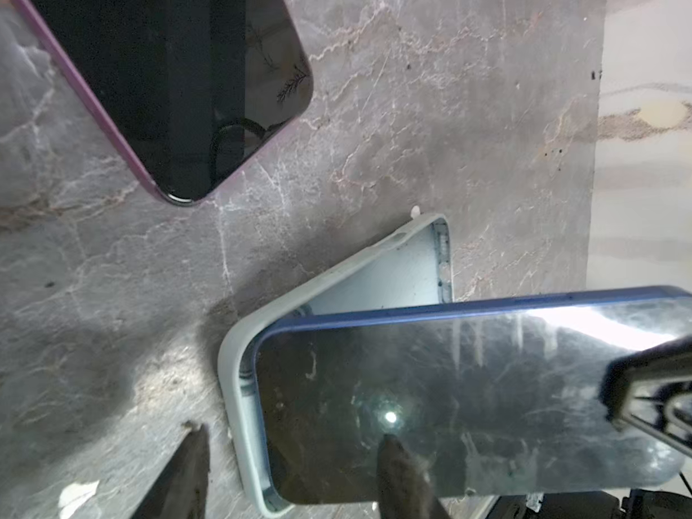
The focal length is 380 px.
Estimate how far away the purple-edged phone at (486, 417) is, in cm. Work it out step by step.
Actual size ≈ 6.7 cm
Edge pixels: (477, 301), (492, 494)
Size in pixels = √((492 - 477)² + (494 - 301)²) = 194 px
Depth = focal length × actual size / size in pixels = 380 × 6.7 / 194 = 13.1 cm
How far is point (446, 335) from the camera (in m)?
0.120
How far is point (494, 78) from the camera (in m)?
0.259
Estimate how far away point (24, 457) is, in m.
0.094
